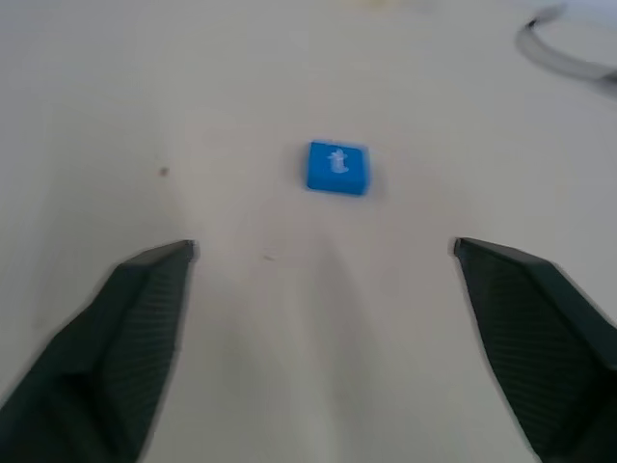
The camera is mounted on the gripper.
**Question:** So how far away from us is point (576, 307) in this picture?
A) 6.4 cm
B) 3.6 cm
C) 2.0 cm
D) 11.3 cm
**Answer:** A

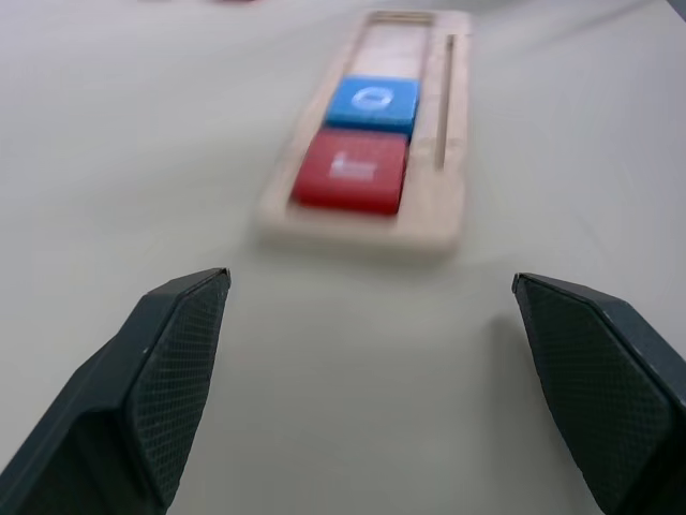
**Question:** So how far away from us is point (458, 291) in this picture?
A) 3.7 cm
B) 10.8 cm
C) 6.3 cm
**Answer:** B

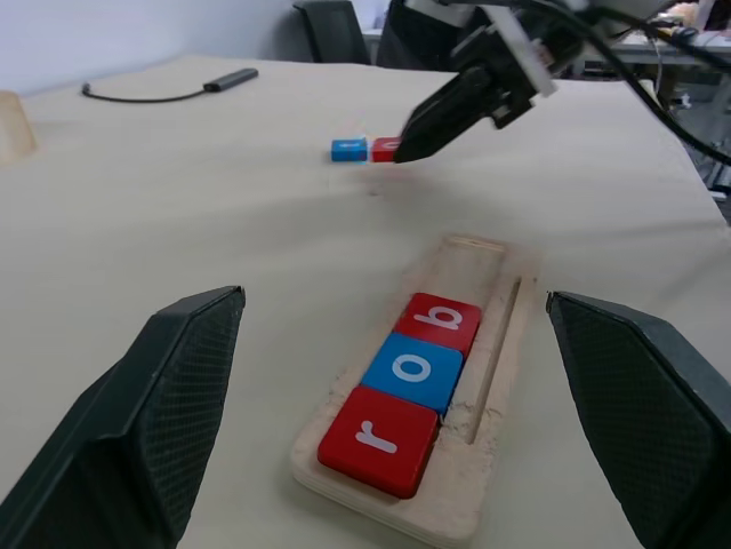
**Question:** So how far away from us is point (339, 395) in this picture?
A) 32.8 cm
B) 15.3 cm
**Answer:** B

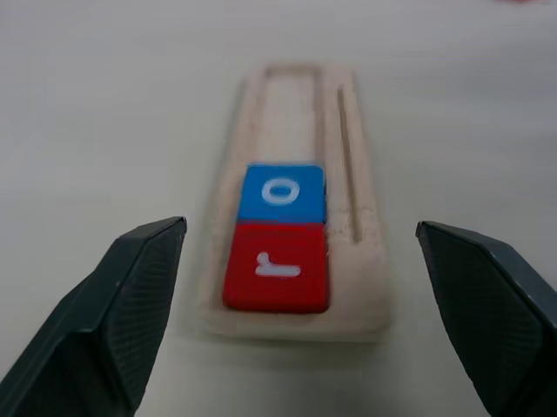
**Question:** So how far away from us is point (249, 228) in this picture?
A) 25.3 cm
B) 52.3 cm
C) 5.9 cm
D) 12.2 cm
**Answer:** D

